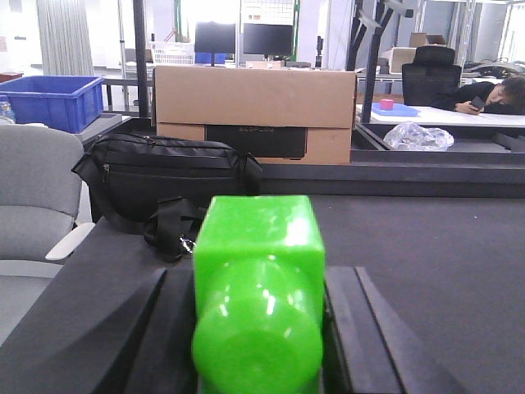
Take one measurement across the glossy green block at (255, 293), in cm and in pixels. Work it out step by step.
Real size: about 2.8 cm
Endpoints: (194, 293), (324, 295)
Size in pixels = sqrt((324 - 194)^2 + (295 - 293)^2) = 130 px
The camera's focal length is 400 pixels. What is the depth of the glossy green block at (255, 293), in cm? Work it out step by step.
Distance = focal length * real size / size in pixels = 400 * 2.8 / 130 = 8.6 cm
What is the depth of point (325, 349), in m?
0.08
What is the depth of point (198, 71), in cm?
88.9
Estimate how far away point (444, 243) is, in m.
0.75
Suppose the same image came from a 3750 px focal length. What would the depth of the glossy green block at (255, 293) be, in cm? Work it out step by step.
Distance = focal length * real size / size in pixels = 3750 * 2.8 / 130 = 80.8 cm
